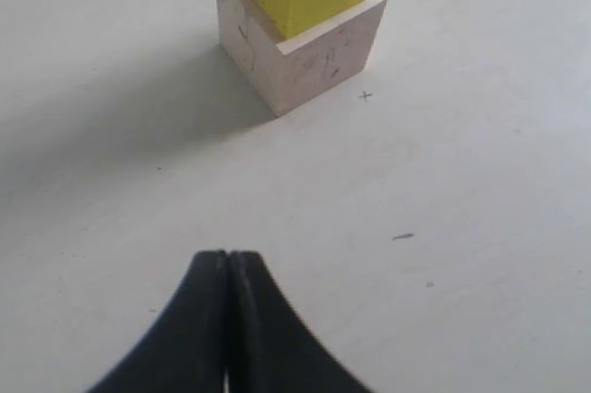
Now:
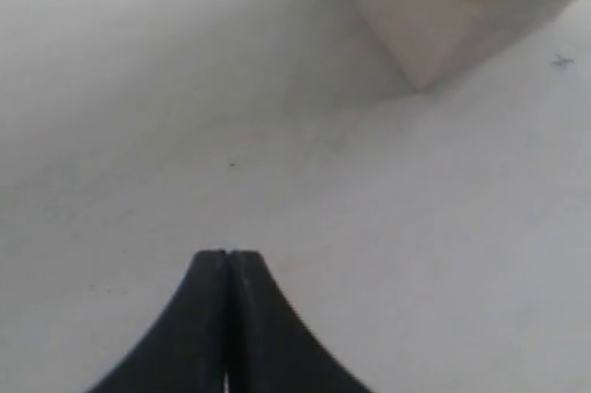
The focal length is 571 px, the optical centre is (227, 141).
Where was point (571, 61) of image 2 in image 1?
[371, 94]
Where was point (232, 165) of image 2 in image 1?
[161, 170]
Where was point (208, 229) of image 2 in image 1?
[146, 211]
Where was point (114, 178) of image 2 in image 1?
[80, 183]
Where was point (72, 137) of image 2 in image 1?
[50, 159]
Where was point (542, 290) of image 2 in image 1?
[363, 231]
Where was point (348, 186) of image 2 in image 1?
[238, 177]
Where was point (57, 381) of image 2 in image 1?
[40, 319]
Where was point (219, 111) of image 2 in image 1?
[151, 136]
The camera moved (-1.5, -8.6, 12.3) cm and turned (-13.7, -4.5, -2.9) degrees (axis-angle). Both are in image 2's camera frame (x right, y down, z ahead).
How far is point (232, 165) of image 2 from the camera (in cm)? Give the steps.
In image 1: (161, 170)
Lens distortion: small
With the camera's turn undone = (161, 170) rotated by (13.7, 4.5, 2.9) degrees = (208, 30)
Shift in y = 30 - 165 = -135 px
Pixels from centre = 30 - 141 = -111 px
Depth = (focal length * move down - pixels from centre * move ahead) / shift = (571 * (-8.6) - (-111) * 12.3) / (-135) = (-4910.6 - (-1365.3)) / (-135) = -3545.3 / (-135) = 26.3 cm
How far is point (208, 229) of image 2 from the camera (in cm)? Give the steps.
In image 1: (146, 211)
Lens distortion: small
With the camera's turn undone = (146, 211) rotated by (13.7, 4.5, 2.9) degrees = (192, 71)
Shift in y = 71 - 229 = -158 px
Pixels from centre = 71 - 141 = -70 px
Depth = (focal length * move down - pixels from centre * move ahead) / shift = (571 * (-8.6) - (-70) * 12.3) / (-158) = (-4910.6 - (-861)) / (-158) = -4049.6 / (-158) = 25.6 cm
